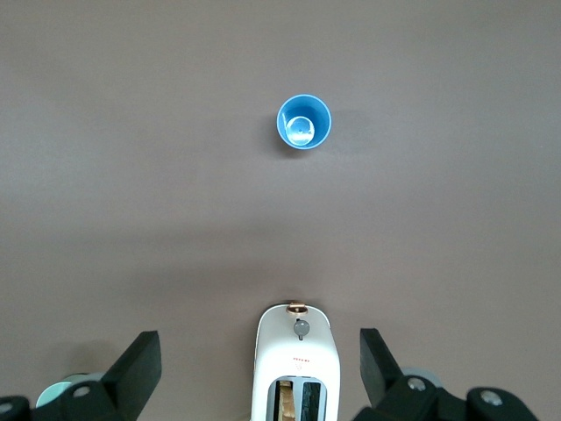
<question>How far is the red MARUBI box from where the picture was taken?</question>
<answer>I'd need a view that shows the red MARUBI box, and this one doesn't.</answer>
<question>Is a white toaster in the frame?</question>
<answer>yes</answer>
